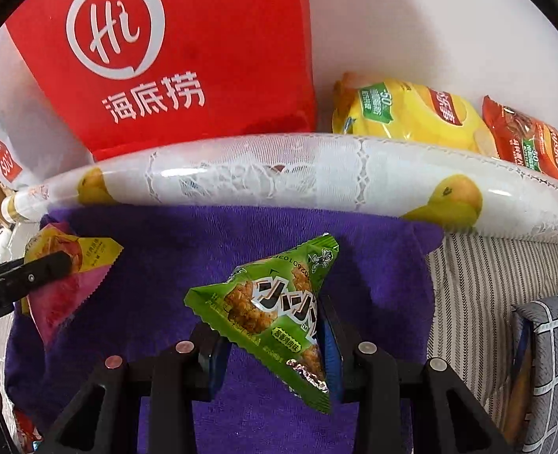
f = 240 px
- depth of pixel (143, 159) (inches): 5.4
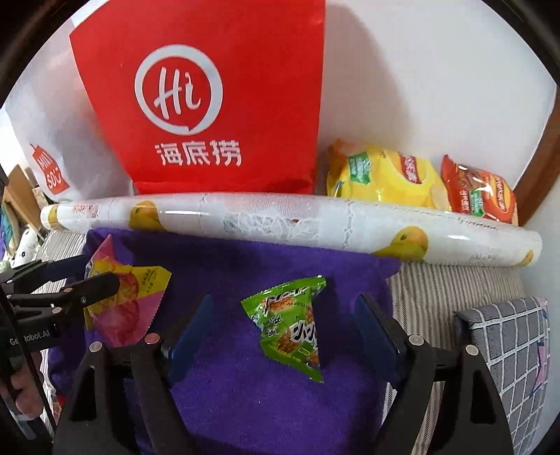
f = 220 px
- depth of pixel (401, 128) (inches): 9.6
